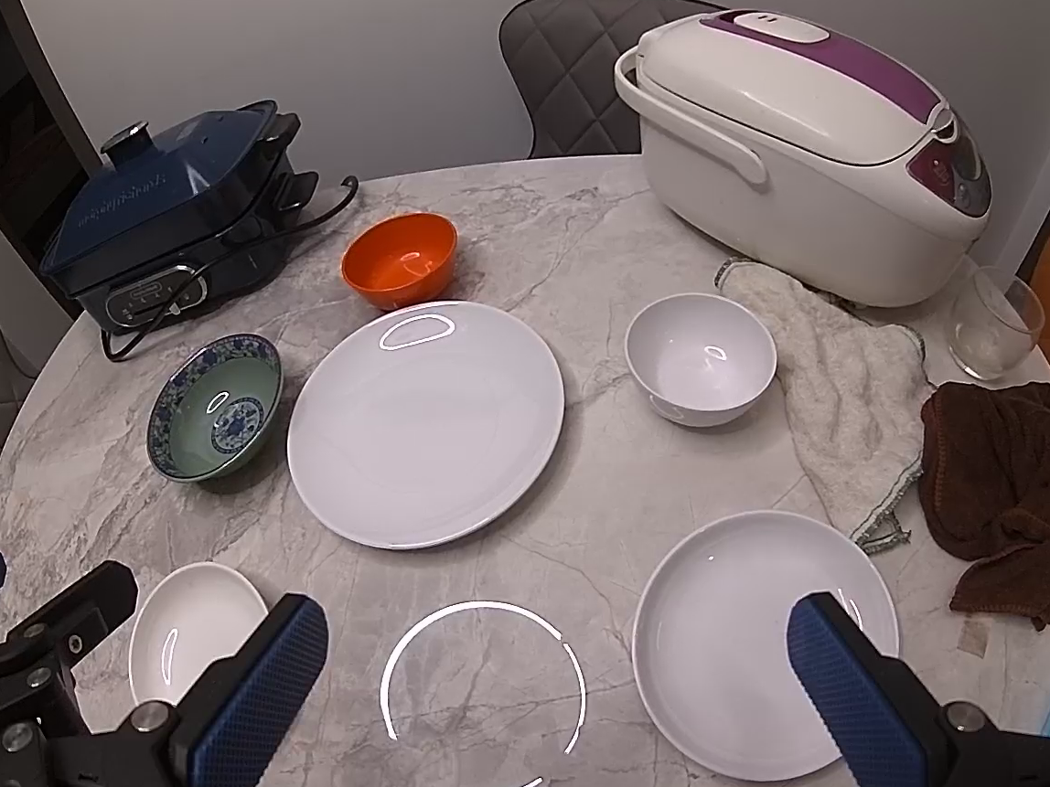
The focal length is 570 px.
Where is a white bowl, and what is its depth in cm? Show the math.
Location: (701, 357)
Endpoints: (645, 394), (759, 319)
Size in pixels = √((759 - 645)² + (394 - 319)²) = 136 px
Real size ≈ 10.5 cm
Distance from the camera = focal length × real size / size in pixels = 570 × 10.5 / 136 = 44.0 cm
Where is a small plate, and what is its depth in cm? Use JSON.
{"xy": [188, 632], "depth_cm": 35.7}
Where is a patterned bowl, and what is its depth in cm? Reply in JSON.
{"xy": [216, 410], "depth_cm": 45.9}
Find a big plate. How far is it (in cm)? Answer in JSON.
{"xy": [426, 424], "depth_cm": 43.7}
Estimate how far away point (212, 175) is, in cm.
43.3
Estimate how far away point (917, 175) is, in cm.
30.5
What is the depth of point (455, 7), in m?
0.731
